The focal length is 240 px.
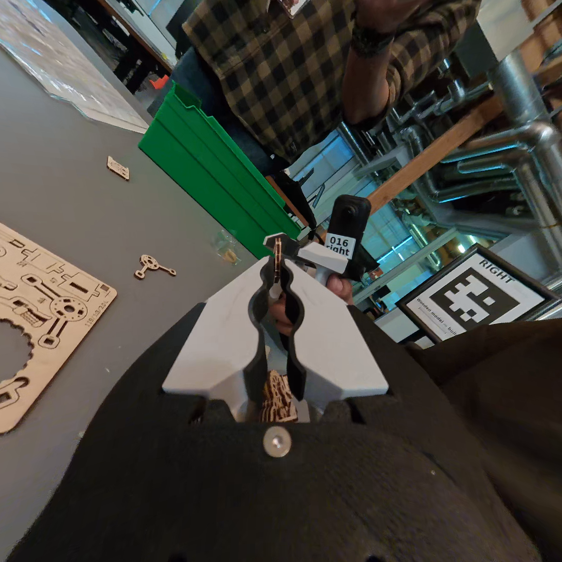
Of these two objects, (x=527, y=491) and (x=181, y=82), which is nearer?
(x=527, y=491)

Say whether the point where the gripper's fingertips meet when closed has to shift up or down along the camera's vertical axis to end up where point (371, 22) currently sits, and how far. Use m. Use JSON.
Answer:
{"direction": "up", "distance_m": 0.363}

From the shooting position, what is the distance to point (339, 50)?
0.574 meters

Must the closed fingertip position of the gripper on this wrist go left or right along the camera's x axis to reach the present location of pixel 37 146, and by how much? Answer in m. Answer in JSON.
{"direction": "left", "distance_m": 0.193}

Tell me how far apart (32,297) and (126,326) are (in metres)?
0.046

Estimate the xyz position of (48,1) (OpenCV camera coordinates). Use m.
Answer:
(-2.245, -2.695, 2.276)

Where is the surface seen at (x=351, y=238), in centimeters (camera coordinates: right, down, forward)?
(8.9, -5.4, 29.6)

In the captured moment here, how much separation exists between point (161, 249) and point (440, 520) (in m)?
0.250

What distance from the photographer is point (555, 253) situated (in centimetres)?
226.1

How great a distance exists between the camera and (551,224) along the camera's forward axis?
2.136m

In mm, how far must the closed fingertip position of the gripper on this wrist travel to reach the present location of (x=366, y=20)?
433

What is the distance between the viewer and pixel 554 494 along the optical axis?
0.176 metres

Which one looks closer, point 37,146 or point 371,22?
point 37,146

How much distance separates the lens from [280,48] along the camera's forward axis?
1.832ft

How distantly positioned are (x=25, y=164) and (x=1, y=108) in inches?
2.58

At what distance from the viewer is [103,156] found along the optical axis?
256 millimetres

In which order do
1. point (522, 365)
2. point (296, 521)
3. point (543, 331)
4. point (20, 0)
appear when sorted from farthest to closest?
1. point (20, 0)
2. point (543, 331)
3. point (522, 365)
4. point (296, 521)

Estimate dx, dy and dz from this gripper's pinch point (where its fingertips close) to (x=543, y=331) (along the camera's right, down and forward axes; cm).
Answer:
(32.0, 7.6, 13.5)

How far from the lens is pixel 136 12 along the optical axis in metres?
4.384

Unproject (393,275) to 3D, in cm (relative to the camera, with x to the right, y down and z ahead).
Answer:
(184.3, -8.4, 387.2)

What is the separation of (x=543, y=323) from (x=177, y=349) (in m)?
0.435

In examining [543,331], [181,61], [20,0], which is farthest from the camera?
[181,61]

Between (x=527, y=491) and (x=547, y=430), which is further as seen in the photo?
(x=547, y=430)

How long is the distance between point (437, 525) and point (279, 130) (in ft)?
2.536

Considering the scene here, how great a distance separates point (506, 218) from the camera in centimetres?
277.2

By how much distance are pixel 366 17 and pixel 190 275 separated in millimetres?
444

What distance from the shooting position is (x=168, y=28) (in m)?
4.516
